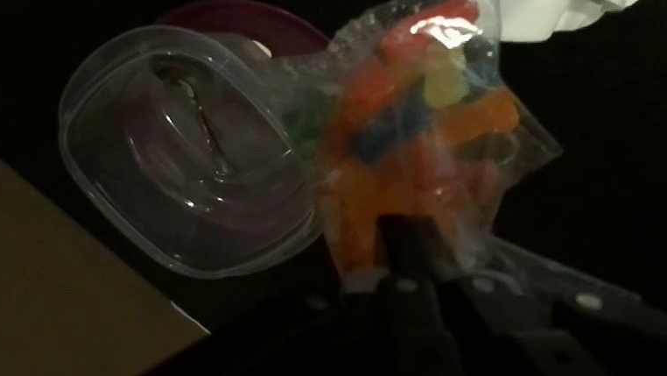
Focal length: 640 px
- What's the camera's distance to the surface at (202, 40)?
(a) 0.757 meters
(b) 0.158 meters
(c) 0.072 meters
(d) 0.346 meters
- d
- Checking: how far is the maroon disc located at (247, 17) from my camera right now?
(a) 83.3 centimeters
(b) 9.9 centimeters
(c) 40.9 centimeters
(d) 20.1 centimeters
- c
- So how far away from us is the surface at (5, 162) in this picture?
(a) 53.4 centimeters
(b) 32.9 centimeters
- a
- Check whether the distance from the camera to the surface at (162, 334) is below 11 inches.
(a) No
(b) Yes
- a
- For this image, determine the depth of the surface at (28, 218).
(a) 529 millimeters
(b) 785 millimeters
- a
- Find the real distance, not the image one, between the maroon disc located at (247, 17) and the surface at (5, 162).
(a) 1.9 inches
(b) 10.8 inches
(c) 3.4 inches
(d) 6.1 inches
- b
